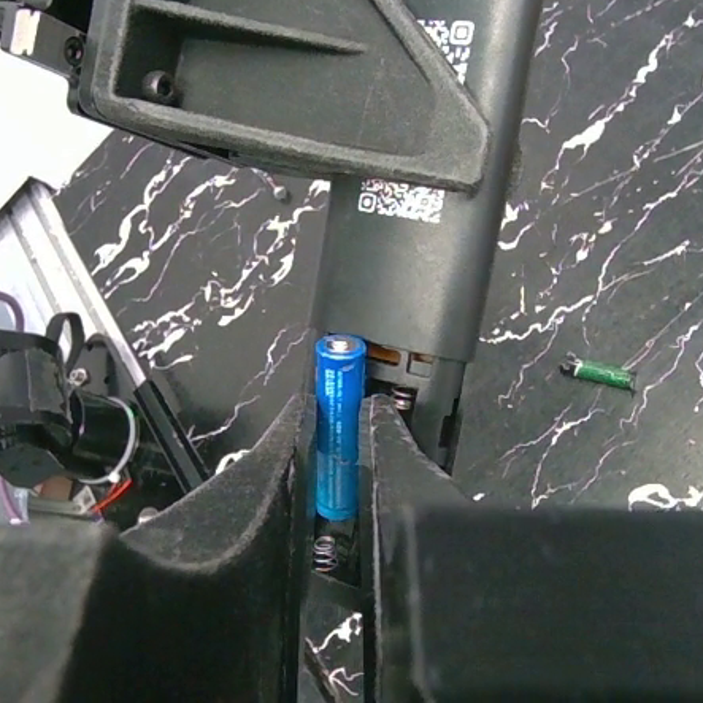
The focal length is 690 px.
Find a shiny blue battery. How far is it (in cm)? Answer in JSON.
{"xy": [338, 349], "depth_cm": 13.9}
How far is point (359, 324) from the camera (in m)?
0.15
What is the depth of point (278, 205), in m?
0.54
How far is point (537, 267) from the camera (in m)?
0.43
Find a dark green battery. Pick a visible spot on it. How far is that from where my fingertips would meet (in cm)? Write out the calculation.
Where the fingertips would meet: at (339, 410), depth ~ 14.9 cm
Dark green battery: at (600, 373), depth ~ 38.6 cm
Ahead = object depth - fingertip depth = 38.6 - 14.9 = 23.7 cm
Right of the fingertips ~ 13.4 cm
Down from the fingertips ~ 0.7 cm
Straight-line distance = sqrt(ahead**2 + right**2 + down**2) = sqrt(23.7**2 + 13.4**2 + 0.7**2) = 27.2 cm
